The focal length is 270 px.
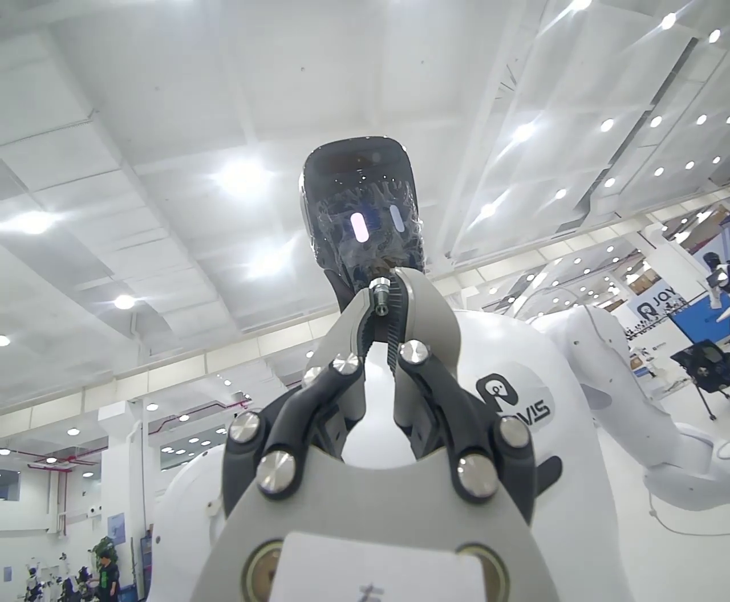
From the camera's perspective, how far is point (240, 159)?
3103 millimetres

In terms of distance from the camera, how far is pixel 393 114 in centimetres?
320.3

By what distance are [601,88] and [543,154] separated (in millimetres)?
1013

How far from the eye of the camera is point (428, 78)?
9.844ft

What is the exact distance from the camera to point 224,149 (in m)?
3.00

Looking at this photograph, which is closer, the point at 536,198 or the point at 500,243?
the point at 536,198

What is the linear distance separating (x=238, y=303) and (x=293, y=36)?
379.3 centimetres

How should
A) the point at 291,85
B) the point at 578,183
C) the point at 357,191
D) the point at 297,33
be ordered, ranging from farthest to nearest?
1. the point at 578,183
2. the point at 291,85
3. the point at 297,33
4. the point at 357,191

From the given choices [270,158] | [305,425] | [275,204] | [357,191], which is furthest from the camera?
[275,204]

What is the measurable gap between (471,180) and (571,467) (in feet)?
14.79

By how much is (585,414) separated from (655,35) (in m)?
5.35

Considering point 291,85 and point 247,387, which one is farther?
point 247,387

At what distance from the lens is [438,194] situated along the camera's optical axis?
4.21m

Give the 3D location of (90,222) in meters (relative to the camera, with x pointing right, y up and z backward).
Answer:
(-3.507, 0.748, -3.039)

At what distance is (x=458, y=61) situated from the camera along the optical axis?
2.94 m

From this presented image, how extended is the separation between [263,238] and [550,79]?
4.23m

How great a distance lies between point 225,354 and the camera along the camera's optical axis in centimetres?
456.9

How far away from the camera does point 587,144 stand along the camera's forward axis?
4153 millimetres

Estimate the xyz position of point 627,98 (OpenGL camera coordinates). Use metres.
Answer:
(3.548, 2.624, -3.668)

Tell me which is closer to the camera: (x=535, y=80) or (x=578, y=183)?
(x=535, y=80)

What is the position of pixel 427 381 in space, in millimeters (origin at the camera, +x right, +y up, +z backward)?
(15, -28, -80)

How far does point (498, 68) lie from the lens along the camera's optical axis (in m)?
3.06

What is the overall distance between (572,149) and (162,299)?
6777mm
